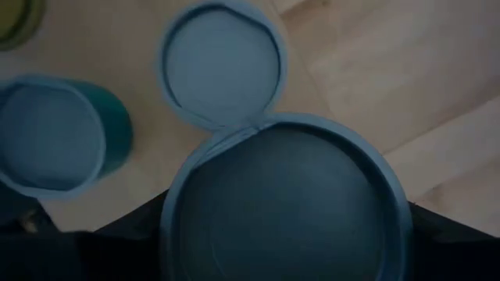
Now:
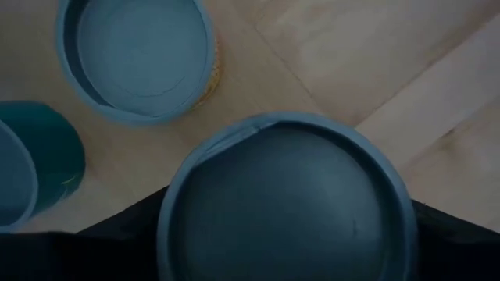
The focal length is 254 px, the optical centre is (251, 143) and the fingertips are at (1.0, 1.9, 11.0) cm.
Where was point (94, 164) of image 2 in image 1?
[141, 149]
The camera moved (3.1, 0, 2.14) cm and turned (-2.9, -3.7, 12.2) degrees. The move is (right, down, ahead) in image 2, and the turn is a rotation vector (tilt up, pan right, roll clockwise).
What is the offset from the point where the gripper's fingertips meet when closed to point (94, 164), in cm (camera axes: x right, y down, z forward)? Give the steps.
Match in image 1: (141, 149)
Lens distortion: small
Corrected for the turn = (141, 149) rotated by (2.9, 3.7, -12.2) degrees = (162, 157)
Disparity in x = 162 - 94 = 68 px
Pixels from centre = 162 - 251 = -89 px
Depth = (focal length · move right - pixels from centre · move ahead) / disparity = (254 · 3.1 - (-89) · 2.14) / 68 = (787.4 - (-190.46)) / 68 = 977.86 / 68 = 14.4 cm
Right of the camera = (x - centre x) · depth / focal length = (94 - 251) · 14.4 / 254 = -8.9 cm
Down from the camera = (y - centre y) · depth / focal length = (164 - 143) · 14.4 / 254 = 1.2 cm
From the fingertips = (right, down, depth) - fingertips = (-8.9, 1.2, 14.4) - (1.0, 1.9, 11.0) = (-9.9, -0.7, 3.4) cm
If I closed now, would that point be between the fingertips? no
